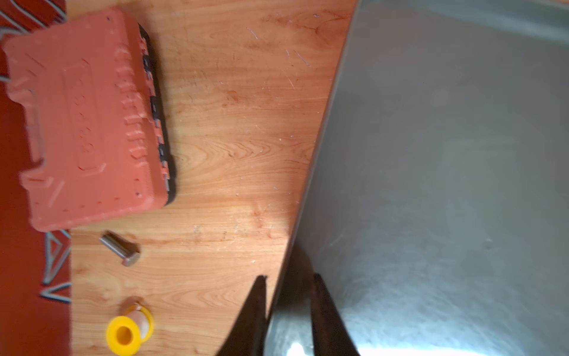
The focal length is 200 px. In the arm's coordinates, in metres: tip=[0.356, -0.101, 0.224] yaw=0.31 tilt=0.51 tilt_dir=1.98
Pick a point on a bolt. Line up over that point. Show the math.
Bolt: at (129, 255)
Where the gripper would land: (287, 285)
Offset right in the picture ≈ -0.257 m
Offset up in the picture ≈ -0.059 m (measured in the arm's xy plane; from this camera angle, the point appears above the landing spot)
Picture right, in the arm's axes = (cos(yaw), sin(yaw)) = (cos(0.31), sin(0.31)) = (0.952, 0.305)
Picture up, in the arm's axes = (-sin(yaw), cos(yaw)) = (-0.305, 0.952)
Move = offset right × picture right + offset up × picture up = -0.257 × (0.952, 0.305) + (-0.059) × (-0.305, 0.952) = (-0.227, -0.135) m
Goal = tip + move = (0.356, -0.101) + (-0.227, -0.135) = (0.129, -0.236) m
Distance to move = √((-0.227)² + (-0.135)²) = 0.264 m
Lined up already (within 0.02 m)? 0.264 ≥ 0.02, so no
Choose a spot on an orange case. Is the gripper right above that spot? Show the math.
Orange case: at (84, 85)
Where the gripper would land: (287, 285)
Offset right in the picture ≈ -0.281 m
Offset up in the picture ≈ 0.169 m
Picture right, in the arm's axes = (cos(yaw), sin(yaw)) = (cos(0.31), sin(0.31)) = (0.952, 0.305)
Picture up, in the arm's axes = (-sin(yaw), cos(yaw)) = (-0.305, 0.952)
Move = offset right × picture right + offset up × picture up = -0.281 × (0.952, 0.305) + 0.169 × (-0.305, 0.952) = (-0.319, 0.075) m
Goal = tip + move = (0.356, -0.101) + (-0.319, 0.075) = (0.037, -0.026) m
Distance to move = √((-0.319)² + 0.075²) = 0.328 m
Lined up (within 0.02 m)? 0.328 ≥ 0.02, so no
